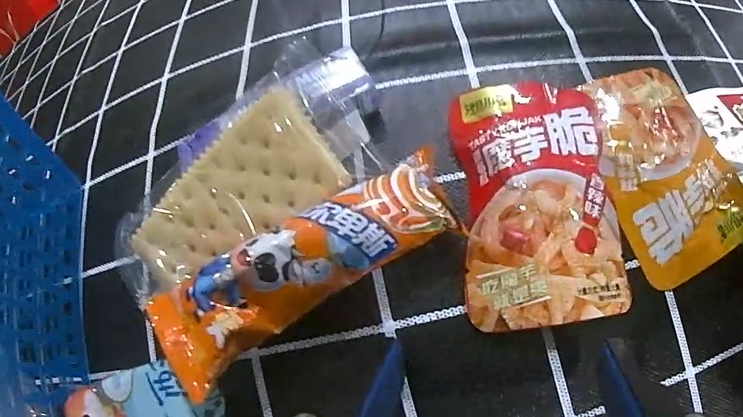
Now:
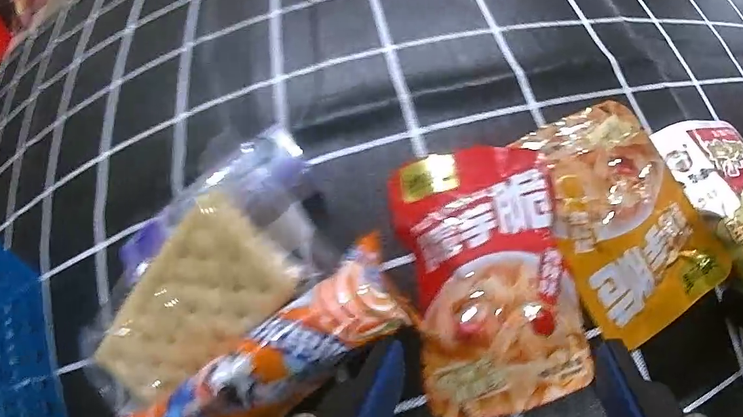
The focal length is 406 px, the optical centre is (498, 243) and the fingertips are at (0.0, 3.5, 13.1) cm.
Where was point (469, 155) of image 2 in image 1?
[524, 87]
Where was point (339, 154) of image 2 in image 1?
[399, 83]
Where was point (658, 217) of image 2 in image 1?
[695, 169]
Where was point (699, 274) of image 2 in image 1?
[732, 226]
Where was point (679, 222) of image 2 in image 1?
[714, 176]
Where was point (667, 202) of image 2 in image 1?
[704, 159]
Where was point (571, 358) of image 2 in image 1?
[610, 282]
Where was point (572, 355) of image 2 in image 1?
[611, 280]
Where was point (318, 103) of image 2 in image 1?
[380, 41]
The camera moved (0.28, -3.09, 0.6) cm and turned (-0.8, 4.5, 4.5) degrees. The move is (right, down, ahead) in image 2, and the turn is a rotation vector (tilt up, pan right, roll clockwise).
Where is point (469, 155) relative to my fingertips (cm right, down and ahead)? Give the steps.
Same point in image 1: (524, 87)
Lens distortion: small
With the camera's turn undone = (524, 87) rotated by (0.8, -4.5, -4.5) degrees = (480, 80)
Shift in y = 80 - 155 = -75 px
Pixels from centre = 80 - 243 = -163 px
Depth = (focal length × move down - pixels from centre × move ahead) / shift = (406 × (-3.09) - (-163) × 0.6) / (-75) = (-1254.54 - (-97.8)) / (-75) = -1156.74 / (-75) = 15.4 cm
Right of the camera = (x - centre x) × depth / focal length = (469 - 498) × 15.4 / 406 = -1.1 cm
Down from the camera = (y - centre y) × depth / focal length = (155 - 243) × 15.4 / 406 = -3.3 cm
From the fingertips = (right, down, depth) - fingertips = (-1.1, -3.3, 15.4) - (0.0, 3.5, 13.1) = (-1.1, -6.8, 2.3) cm
Between the fingers? no
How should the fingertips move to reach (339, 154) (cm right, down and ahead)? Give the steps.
Same point in image 1: (399, 83)
Lens distortion: too large to triangulate
Depth ≈ 14.8 cm
Right of the camera ≈ -6.2 cm
Down from the camera ≈ -3.5 cm
From the fingertips = (right, down, depth) - fingertips = (-6.2, -3.5, 14.8) - (0.0, 3.5, 13.1) = (-6.2, -7.0, 1.7) cm
Between the fingers? no
